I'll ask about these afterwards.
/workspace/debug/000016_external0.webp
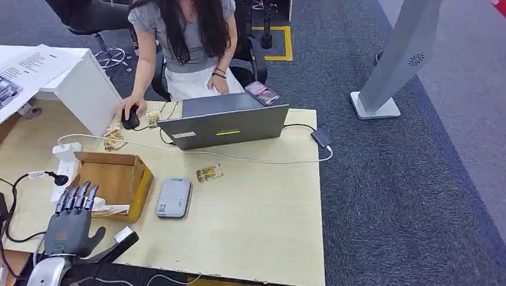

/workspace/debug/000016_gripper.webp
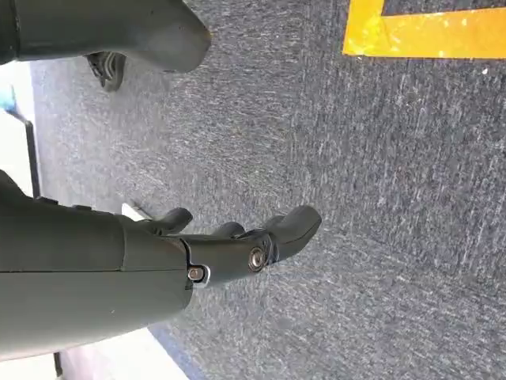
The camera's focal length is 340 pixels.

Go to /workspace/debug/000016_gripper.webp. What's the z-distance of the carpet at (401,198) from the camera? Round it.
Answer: Measured from the camera, the carpet at (401,198) is 63 cm away.
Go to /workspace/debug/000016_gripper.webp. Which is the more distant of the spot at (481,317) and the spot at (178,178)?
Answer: Depth comparison of the spot at (481,317) and the spot at (178,178): the farther is the spot at (178,178).
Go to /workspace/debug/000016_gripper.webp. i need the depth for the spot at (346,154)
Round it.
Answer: The spot at (346,154) is at a depth of 69 cm.
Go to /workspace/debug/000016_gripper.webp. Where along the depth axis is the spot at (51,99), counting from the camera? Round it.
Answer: Relative to the camera, the spot at (51,99) sits at a depth of 211 cm.
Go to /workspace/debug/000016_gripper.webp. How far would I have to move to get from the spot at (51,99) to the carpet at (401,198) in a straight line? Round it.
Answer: The segment joining the spot at (51,99) and the carpet at (401,198) has a length of 224 cm.
